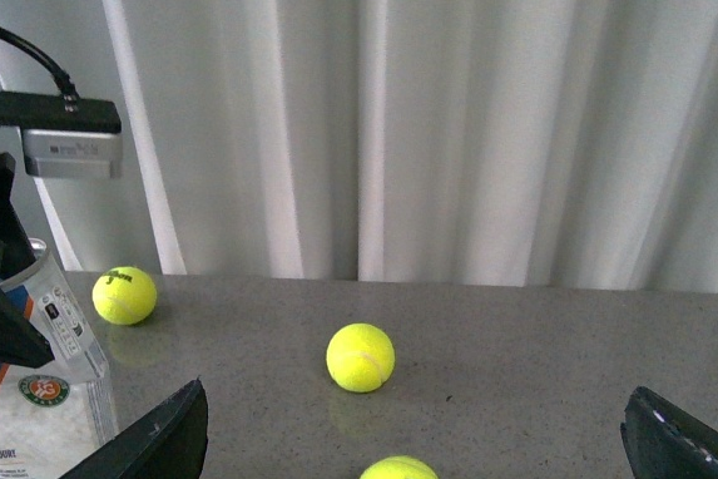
Query: Does the can at x=38, y=420 lie left or right of the jaws?
[A] right
[B] left
Result: B
Query: Along the tool's pointing axis, how far past the tip is the can at x=38, y=420?
[A] 8.5 cm
[B] 12.8 cm
[C] 3.8 cm
[D] 5.7 cm
Result: B
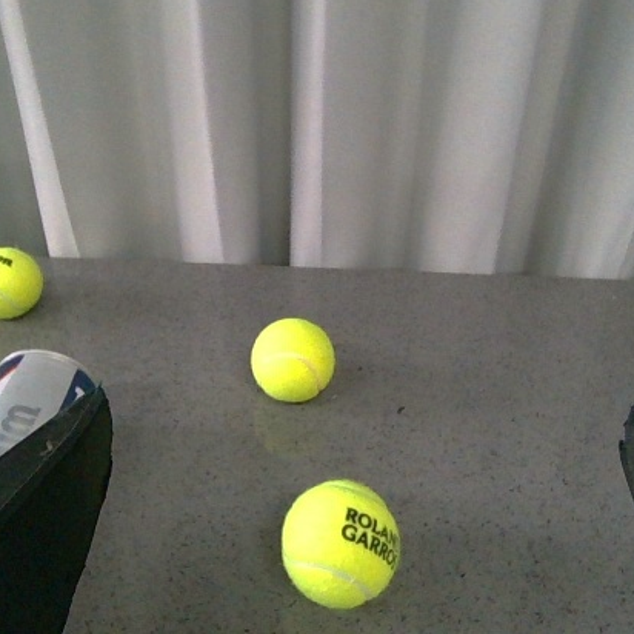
Query: Does the can at x=34, y=383 lie left or right of the jaws?
[A] right
[B] left
Result: B
Query: Along the tool's pointing axis, how far past the tip is the can at x=34, y=383?
[A] 23.4 cm
[B] 37.5 cm
[C] 60.2 cm
Result: A
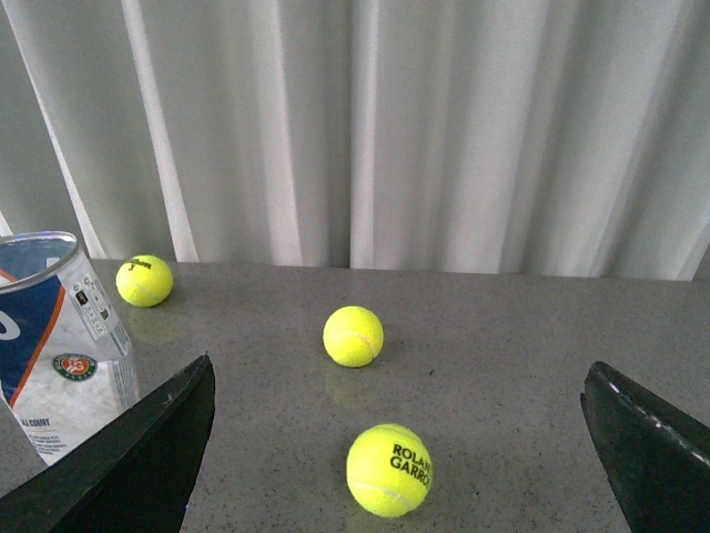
Query: Does the can at x=68, y=369 lie left or right of the jaws?
[A] right
[B] left
Result: B
Query: Along the tool's pointing axis, how far past the tip is the can at x=68, y=369?
[A] 22.3 cm
[B] 12.1 cm
[C] 41.0 cm
Result: B
